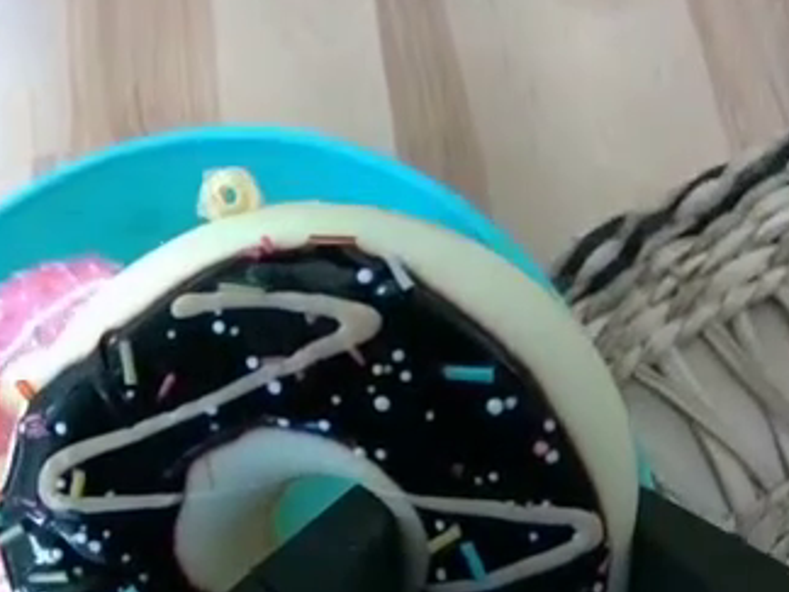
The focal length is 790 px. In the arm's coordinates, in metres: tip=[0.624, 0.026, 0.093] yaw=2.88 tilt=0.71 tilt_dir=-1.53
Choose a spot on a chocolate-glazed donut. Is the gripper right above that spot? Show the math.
Chocolate-glazed donut: pixel (315, 395)
Going straight down, the gripper lands at: (515, 514)
Gap right in the picture ≈ -0.016 m
Gap up in the picture ≈ 0.008 m
Picture right, in the arm's axes = (cos(yaw), sin(yaw)) = (cos(2.88), sin(2.88)) = (-0.966, 0.259)
Picture up, in the arm's axes = (-sin(yaw), cos(yaw)) = (-0.259, -0.966)
Move = gap right · picture right + gap up · picture up = -0.016 · (-0.966, 0.259) + 0.008 · (-0.259, -0.966) = (0.013, -0.012) m
New position = tip + move = (0.624, 0.026) + (0.013, -0.012) = (0.637, 0.014) m
Length of the move = √(0.013² + (-0.012)²) = 0.018 m
Lined up (within 0.02 m)? 0.018 < 0.02, so yes
